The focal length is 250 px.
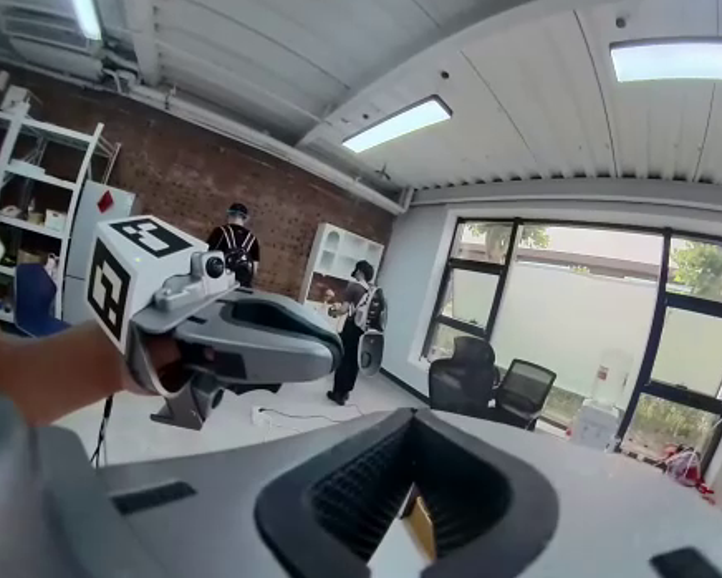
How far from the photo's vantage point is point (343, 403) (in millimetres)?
2612

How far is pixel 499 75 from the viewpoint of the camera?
1.20 metres

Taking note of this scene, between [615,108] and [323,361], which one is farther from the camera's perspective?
[615,108]

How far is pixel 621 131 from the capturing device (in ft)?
3.31

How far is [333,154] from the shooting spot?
11.131ft

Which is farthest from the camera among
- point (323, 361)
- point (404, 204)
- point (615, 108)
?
point (404, 204)

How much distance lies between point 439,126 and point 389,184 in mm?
1865

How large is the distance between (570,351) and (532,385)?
2.060 ft

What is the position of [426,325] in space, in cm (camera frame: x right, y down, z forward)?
(93.8, 53.6, 351.0)

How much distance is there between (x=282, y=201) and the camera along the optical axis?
325.1 cm

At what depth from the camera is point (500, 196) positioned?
2.52m

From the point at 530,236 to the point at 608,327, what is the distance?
1414mm

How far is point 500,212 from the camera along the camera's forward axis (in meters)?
2.73

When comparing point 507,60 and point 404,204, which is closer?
point 507,60

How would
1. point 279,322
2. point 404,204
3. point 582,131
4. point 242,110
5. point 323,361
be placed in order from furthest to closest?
point 404,204, point 242,110, point 582,131, point 279,322, point 323,361

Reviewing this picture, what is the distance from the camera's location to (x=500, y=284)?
8.953 ft

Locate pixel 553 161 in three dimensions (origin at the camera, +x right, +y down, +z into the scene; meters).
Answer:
(1.782, -1.248, 1.766)

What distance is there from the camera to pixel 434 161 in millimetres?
2717

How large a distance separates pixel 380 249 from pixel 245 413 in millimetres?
2836

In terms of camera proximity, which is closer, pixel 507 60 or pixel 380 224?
pixel 507 60

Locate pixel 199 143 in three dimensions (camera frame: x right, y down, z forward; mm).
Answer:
(-1983, -1679, 2579)

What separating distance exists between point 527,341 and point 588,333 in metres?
0.69

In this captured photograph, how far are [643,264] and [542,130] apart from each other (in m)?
1.67
